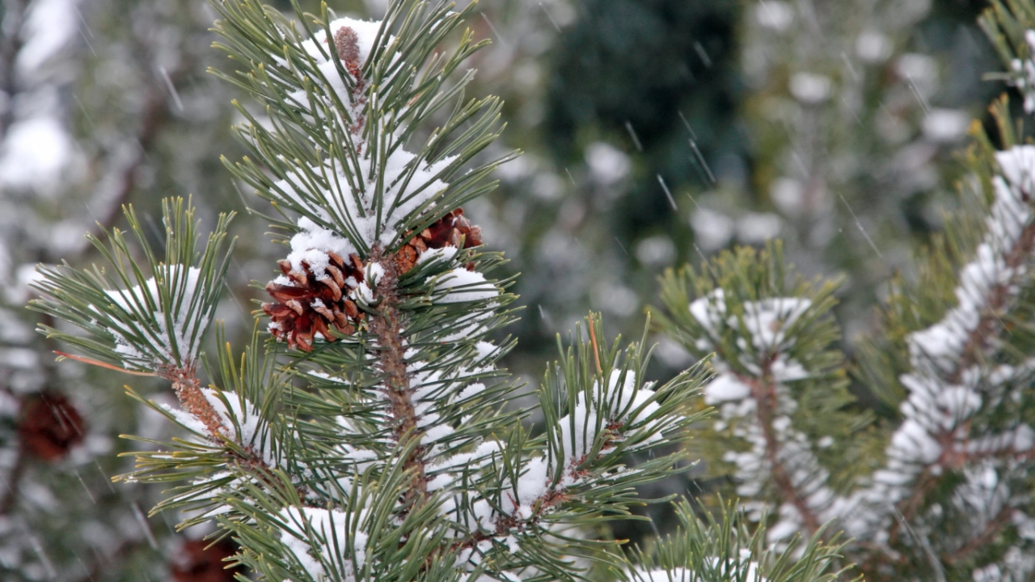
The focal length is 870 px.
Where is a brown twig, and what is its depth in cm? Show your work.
Position in the image: (396, 373)
Opposite edges: (378, 248), (417, 499)
Apparent size = √((417 - 378)² + (499 - 248)²) = 254 px
True size ≈ 10.5 cm
Distance from the camera = focal length × true size / apparent size = 870 × 10.5 / 254 = 36.0 cm
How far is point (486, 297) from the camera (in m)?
0.36
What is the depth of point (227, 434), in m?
0.34
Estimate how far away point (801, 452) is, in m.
0.52
